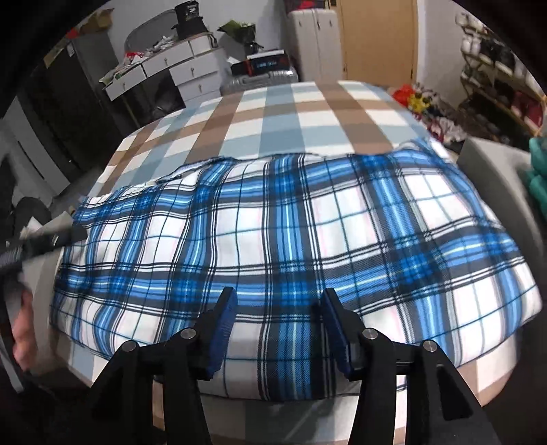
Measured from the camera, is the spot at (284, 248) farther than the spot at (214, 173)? No.
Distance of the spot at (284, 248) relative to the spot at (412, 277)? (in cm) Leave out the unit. 9.5
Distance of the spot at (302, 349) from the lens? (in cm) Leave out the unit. 11.4
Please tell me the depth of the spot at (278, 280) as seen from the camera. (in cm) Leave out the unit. 14.7
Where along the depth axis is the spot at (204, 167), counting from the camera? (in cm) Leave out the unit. 23.8
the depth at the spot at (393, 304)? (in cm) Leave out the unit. 11.6
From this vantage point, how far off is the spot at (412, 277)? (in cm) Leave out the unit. 12.3
